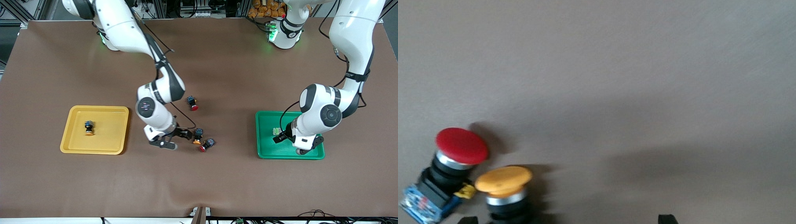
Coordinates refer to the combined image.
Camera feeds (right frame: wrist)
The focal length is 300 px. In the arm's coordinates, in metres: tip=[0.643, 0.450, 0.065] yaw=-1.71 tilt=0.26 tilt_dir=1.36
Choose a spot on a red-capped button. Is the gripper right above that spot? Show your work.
Red-capped button: at (450, 173)
Going straight down, the gripper lands at: (597, 181)
Offset right in the image ~ -0.100 m
Offset up in the image ~ 0.010 m
Image right, in the arm's axes = (cos(yaw), sin(yaw)) = (cos(-1.71), sin(-1.71)) = (-0.139, -0.990)
Image up, in the arm's axes = (-sin(yaw), cos(yaw)) = (0.990, -0.139)
Move = offset right * image right + offset up * image up = -0.100 * (-0.139, -0.990) + 0.010 * (0.990, -0.139) = (0.024, 0.098) m
New position = tip + move = (0.643, 0.450) + (0.024, 0.098) = (0.667, 0.548) m
Length of the move = sqrt(0.024**2 + 0.098**2) = 0.101 m
Lined up (within 0.02 m)? 0.101 >= 0.02, so no
